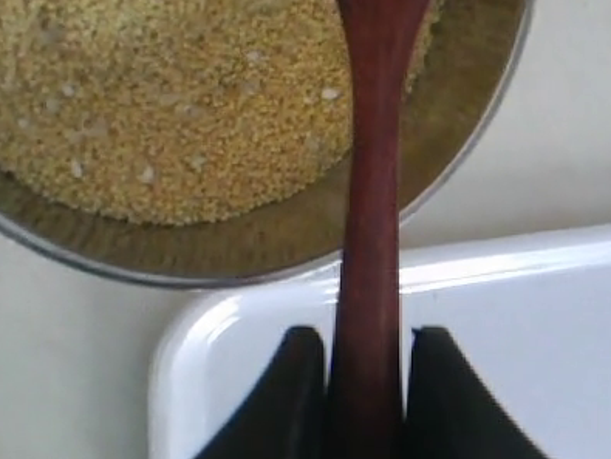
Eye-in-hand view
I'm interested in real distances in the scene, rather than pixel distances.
Input: How much distance lies between the spot at pixel (248,96) and the spot at pixel (61,424), point to point? A rough figure will do.
Output: Around 11 centimetres.
Input: Which sits further from the lens, the spot at pixel (118,350) or the spot at pixel (373,300)?
Output: The farther one is the spot at pixel (118,350).
Input: Estimate the distance between the camera and the spot at pixel (122,30). A rough figure will do.
Output: Roughly 16 centimetres from the viewpoint.
Input: How far away from the viewer does the spot at pixel (248,96) sit? A rough figure will do.
Output: Approximately 18 centimetres.
Input: How much is the distance from the spot at pixel (118,350) to the spot at pixel (605,50)? A rough figure will do.
Output: Just about 19 centimetres.
Input: From where the camera sits, does the spot at pixel (607,300) lie nearer than the spot at pixel (61,424)? Return a boolean.
Output: false
Input: What's the depth of the spot at pixel (605,50) in this frame? A rough figure will do.
Output: Depth: 26 centimetres.
Input: Estimate the true distance between the spot at pixel (122,30) and the spot at pixel (373,300). A rough figure will do.
Output: It's about 9 centimetres.
